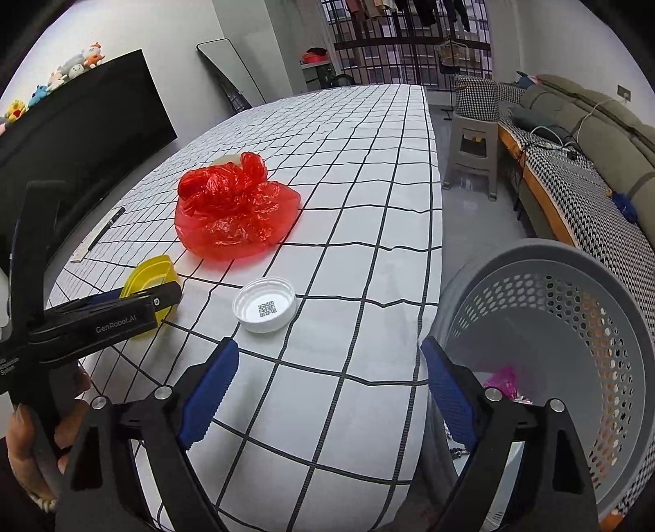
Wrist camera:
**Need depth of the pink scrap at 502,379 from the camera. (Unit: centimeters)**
Looks like 30.6 cm.

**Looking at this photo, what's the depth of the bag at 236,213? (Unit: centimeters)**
That's 18.5 cm.

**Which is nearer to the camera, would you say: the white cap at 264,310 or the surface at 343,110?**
It looks like the white cap at 264,310 is nearer.

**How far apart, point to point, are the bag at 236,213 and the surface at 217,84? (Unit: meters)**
Straight line: 2.433 m.

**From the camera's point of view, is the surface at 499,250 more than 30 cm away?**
no

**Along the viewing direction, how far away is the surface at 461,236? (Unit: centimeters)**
I'd estimate 116.8 cm.

